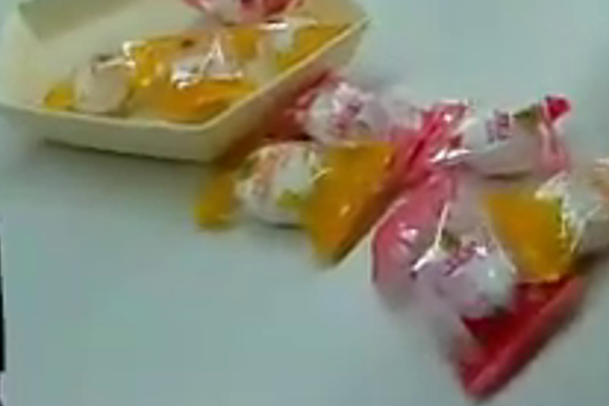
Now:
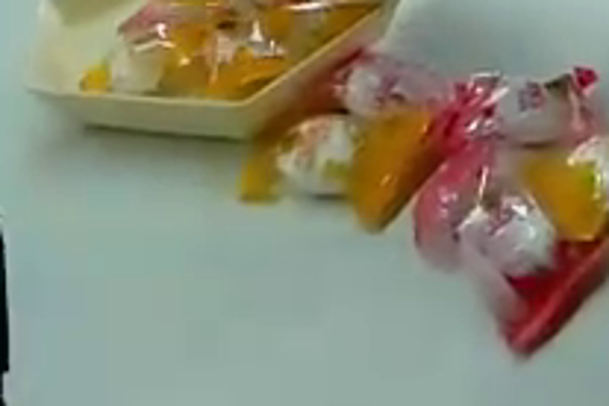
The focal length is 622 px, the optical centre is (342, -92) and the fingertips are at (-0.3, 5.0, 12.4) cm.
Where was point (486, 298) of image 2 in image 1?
[442, 340]
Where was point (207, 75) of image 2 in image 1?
[167, 95]
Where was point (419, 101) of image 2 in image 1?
[382, 129]
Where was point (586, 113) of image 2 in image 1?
[556, 145]
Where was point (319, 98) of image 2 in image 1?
[280, 123]
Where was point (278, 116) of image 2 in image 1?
[239, 140]
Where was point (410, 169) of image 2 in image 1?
[369, 200]
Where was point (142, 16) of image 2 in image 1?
[109, 31]
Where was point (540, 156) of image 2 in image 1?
[506, 190]
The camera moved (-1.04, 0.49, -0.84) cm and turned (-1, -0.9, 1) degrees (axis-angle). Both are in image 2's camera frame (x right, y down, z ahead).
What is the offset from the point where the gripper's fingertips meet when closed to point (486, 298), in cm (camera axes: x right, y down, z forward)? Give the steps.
Same point in image 1: (442, 340)
Lens distortion: too large to triangulate
Depth ≈ 16.5 cm
Right of the camera ≈ 4.6 cm
Down from the camera ≈ 12.4 cm
From the fingertips = (right, down, depth) − fingertips = (4.6, 12.4, 16.5) − (-0.3, 5.0, 12.4) = (4.9, 7.4, 4.1) cm
Is that point where the fingertips would close? no
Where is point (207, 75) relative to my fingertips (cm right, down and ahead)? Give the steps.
Same point in image 1: (167, 95)
Lens distortion: too large to triangulate
Depth ≈ 28.9 cm
Right of the camera ≈ -6.5 cm
Down from the camera ≈ 8.1 cm
From the fingertips = (right, down, depth) − fingertips = (-6.5, 8.1, 28.9) − (-0.3, 5.0, 12.4) = (-6.2, 3.1, 16.5) cm
Is that point where the fingertips would close? no
